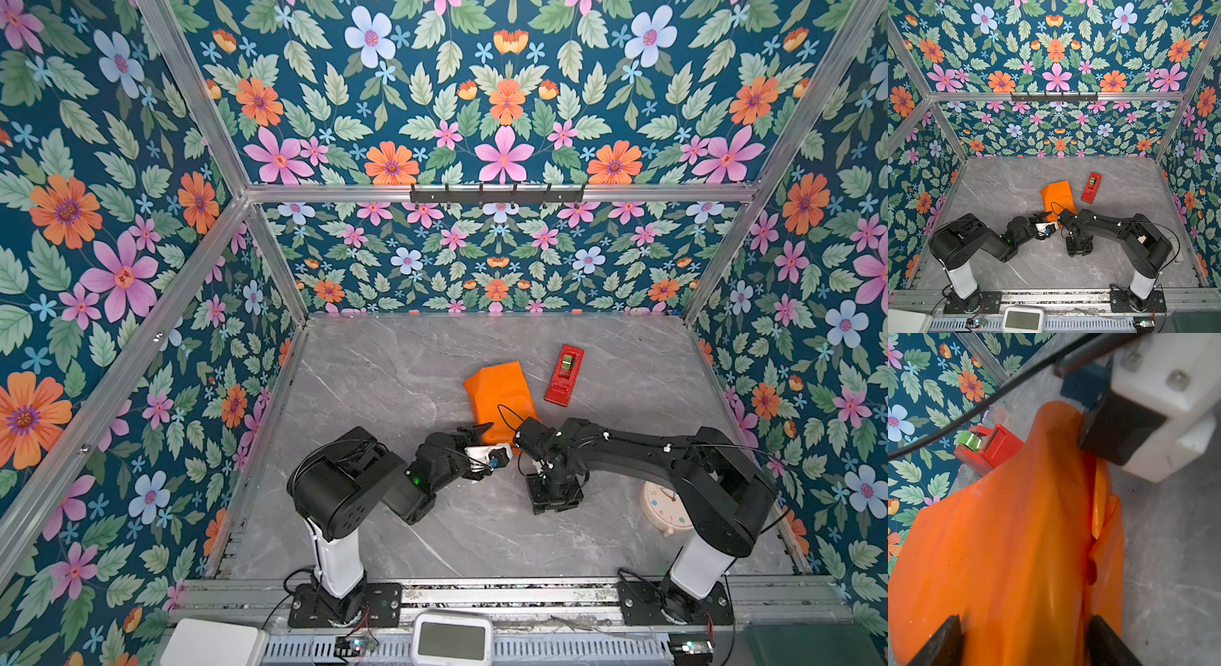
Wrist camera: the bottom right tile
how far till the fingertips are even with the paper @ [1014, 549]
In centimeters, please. 1.4
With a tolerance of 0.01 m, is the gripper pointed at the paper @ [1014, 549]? nope
